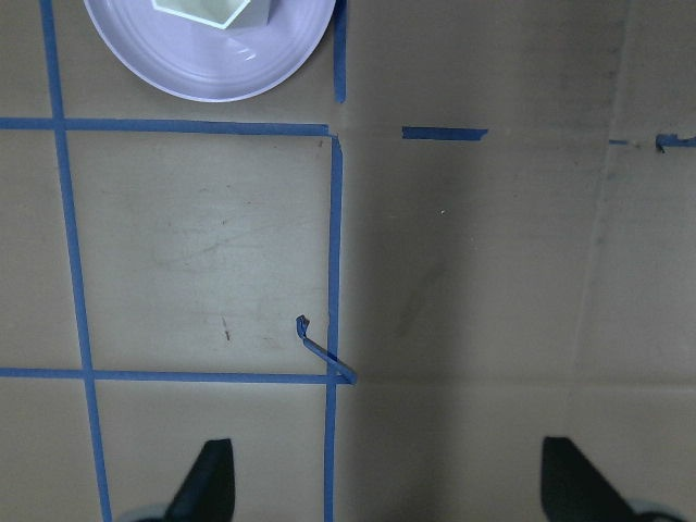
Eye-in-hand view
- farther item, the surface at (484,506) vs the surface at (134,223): the surface at (484,506)
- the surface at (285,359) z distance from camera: 19 inches
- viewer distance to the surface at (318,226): 18 inches
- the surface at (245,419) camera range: 20 inches
